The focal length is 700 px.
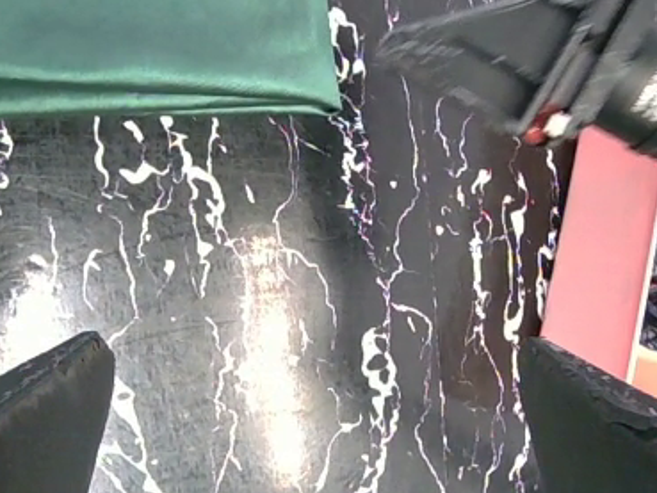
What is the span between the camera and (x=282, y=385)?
384mm

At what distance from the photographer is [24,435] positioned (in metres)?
0.102

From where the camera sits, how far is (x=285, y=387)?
1.265 ft

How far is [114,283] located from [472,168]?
0.843ft

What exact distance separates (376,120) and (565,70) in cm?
13.6

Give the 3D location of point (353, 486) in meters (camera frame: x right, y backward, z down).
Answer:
(0.015, -0.415, 0.145)

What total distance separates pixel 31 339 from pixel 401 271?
222 millimetres

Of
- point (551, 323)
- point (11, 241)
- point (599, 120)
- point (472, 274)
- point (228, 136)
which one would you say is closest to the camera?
point (11, 241)

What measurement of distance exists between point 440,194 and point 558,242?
0.130 m

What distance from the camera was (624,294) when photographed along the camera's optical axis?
46.0cm

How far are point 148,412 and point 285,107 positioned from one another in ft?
0.556

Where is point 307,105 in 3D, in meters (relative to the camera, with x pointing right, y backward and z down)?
(-0.011, -0.372, -0.075)

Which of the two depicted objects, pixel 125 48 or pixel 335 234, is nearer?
pixel 125 48

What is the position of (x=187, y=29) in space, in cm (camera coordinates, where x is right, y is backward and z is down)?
(-6.9, -34.0, -10.6)

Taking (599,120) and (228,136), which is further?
(228,136)

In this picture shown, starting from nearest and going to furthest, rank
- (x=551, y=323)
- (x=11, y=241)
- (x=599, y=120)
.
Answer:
(x=11, y=241)
(x=599, y=120)
(x=551, y=323)

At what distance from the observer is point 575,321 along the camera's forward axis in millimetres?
488

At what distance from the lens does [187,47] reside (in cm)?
33.8

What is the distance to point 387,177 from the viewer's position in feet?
1.407

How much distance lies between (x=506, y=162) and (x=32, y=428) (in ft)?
1.430

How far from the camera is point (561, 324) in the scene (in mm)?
499

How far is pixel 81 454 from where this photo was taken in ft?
0.415

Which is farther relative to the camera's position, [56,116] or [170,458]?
[170,458]
